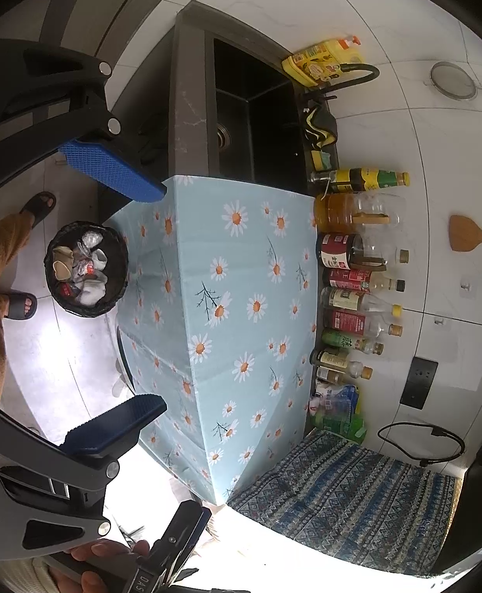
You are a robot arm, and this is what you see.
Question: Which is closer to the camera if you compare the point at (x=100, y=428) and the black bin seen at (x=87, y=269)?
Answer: the point at (x=100, y=428)

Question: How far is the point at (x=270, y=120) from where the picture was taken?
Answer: about 59.8 centimetres

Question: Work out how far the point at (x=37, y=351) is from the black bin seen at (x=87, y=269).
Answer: about 68.8 centimetres

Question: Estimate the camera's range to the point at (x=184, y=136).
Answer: about 33.3 centimetres

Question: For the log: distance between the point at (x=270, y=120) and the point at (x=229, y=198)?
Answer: about 42.2 centimetres

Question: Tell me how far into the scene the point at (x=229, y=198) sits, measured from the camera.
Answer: about 41.8 centimetres

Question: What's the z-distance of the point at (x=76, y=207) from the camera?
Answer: about 86.8 centimetres

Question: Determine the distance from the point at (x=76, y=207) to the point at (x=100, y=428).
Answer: about 116.5 centimetres

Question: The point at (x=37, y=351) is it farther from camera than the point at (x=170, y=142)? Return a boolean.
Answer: true

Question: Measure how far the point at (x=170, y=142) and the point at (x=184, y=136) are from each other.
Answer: about 2.6 centimetres

